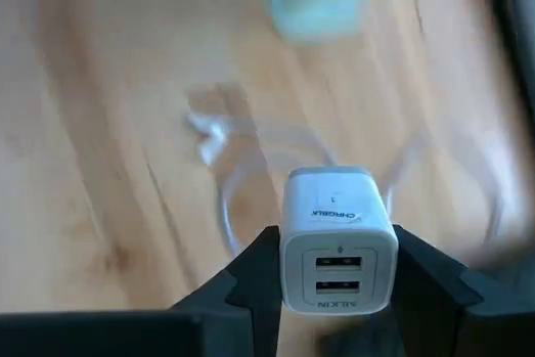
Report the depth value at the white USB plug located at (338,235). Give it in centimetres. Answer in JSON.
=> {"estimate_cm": 8.2}
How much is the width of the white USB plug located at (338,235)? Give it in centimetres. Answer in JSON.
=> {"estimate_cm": 2.9}
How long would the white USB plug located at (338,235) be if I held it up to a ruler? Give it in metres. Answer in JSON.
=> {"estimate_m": 0.045}
